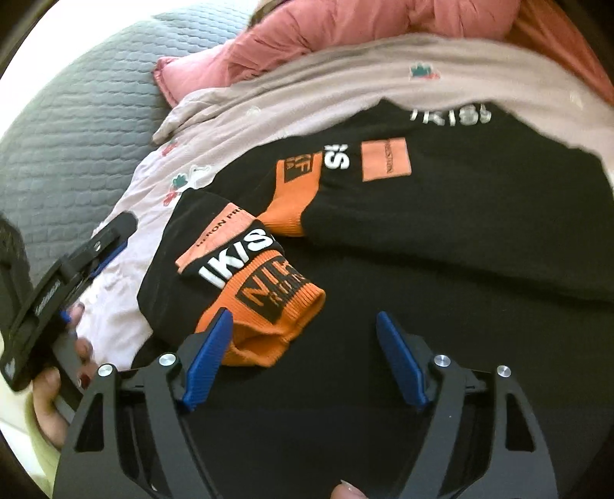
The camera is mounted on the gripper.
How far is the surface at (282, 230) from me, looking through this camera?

0.180 meters

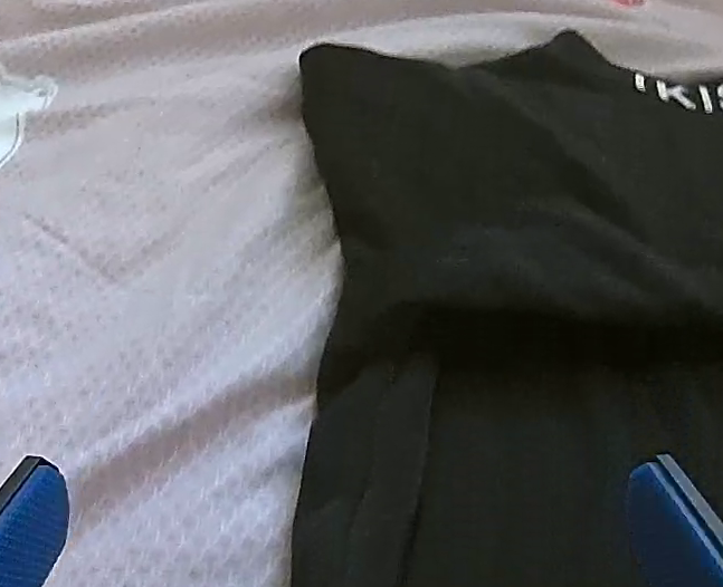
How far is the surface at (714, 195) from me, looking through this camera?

0.282 meters

